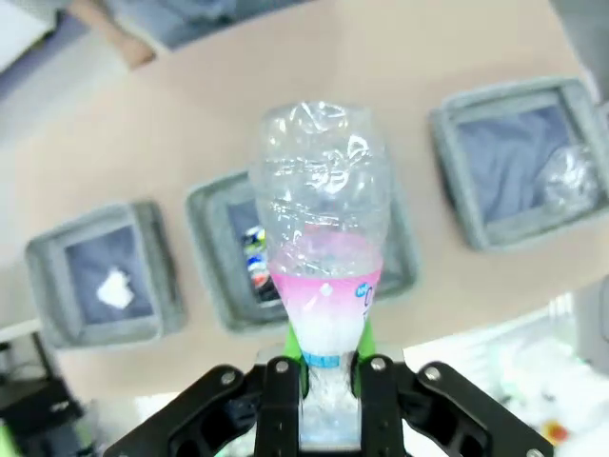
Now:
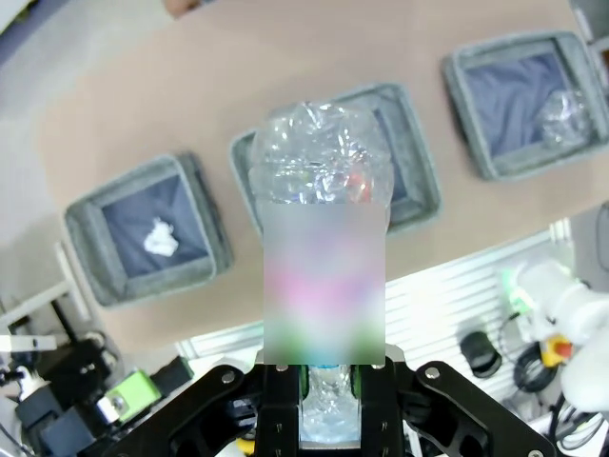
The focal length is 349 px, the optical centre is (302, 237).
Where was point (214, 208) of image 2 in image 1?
[172, 263]
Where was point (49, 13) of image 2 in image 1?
[63, 44]
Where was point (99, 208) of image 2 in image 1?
[62, 248]
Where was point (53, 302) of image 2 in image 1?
[34, 334]
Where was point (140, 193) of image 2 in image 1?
[101, 238]
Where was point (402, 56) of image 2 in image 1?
[387, 108]
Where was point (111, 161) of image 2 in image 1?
[79, 201]
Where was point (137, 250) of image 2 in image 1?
[93, 297]
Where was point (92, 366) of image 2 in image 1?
[65, 404]
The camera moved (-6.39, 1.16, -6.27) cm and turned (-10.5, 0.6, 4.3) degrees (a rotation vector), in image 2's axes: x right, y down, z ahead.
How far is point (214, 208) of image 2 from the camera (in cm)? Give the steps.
Match in image 1: (172, 263)
Lens distortion: too large to triangulate
Depth by eye ≈ 60.9 cm
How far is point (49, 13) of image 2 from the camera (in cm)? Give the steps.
Match in image 1: (63, 44)
Lens distortion: too large to triangulate
Depth by eye ≈ 133.8 cm
